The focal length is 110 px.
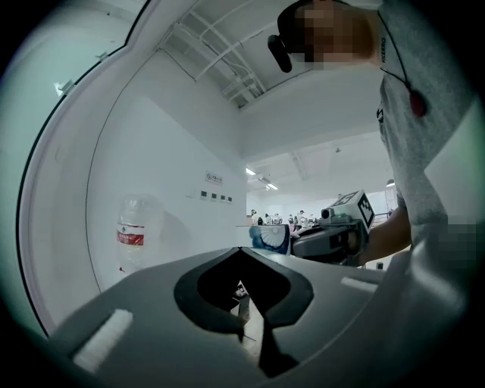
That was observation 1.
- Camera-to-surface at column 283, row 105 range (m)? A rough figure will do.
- About 1.6 meters
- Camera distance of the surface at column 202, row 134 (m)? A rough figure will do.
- About 1.3 meters
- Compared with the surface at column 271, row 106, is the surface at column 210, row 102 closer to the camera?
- Yes
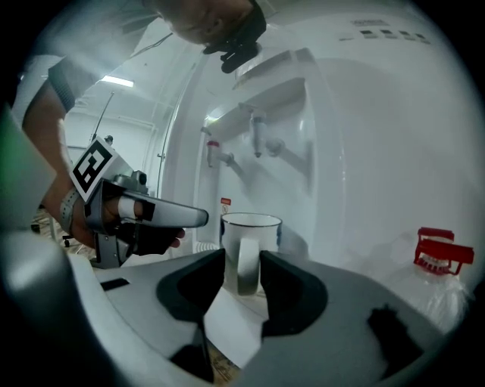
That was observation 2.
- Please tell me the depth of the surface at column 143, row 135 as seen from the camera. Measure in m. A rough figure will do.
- About 3.1 meters
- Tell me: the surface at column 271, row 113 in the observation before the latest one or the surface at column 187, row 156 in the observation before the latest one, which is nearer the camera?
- The surface at column 187, row 156 in the observation before the latest one
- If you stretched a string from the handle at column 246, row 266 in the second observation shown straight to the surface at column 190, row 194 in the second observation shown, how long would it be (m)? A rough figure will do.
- About 0.7 meters
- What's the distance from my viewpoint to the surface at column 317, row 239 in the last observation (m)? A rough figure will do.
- About 0.1 meters
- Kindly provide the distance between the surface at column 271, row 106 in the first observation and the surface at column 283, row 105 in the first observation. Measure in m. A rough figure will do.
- About 0.3 meters
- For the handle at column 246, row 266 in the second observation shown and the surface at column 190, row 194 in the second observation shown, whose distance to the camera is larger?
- The surface at column 190, row 194 in the second observation shown
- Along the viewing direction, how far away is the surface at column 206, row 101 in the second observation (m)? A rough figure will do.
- About 0.8 meters
